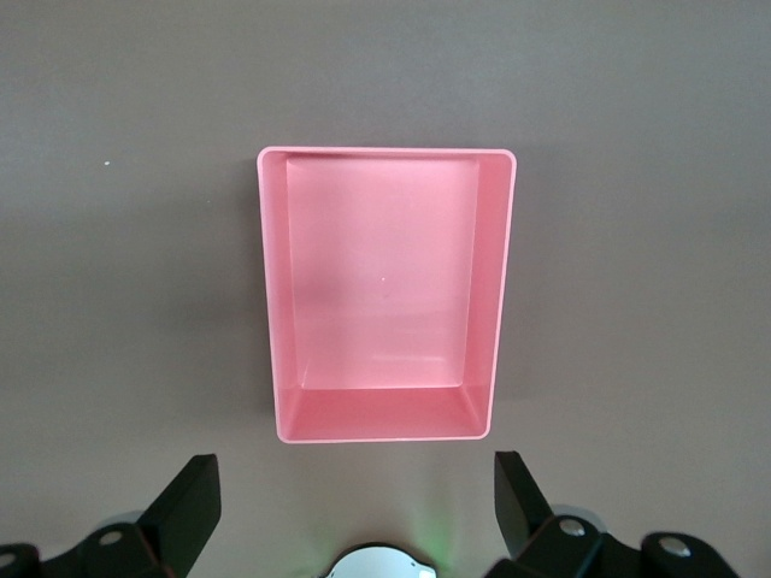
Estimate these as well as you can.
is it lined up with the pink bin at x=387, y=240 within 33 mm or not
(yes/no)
No.

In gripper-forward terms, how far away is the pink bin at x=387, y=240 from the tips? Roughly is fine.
Approximately 41 cm.

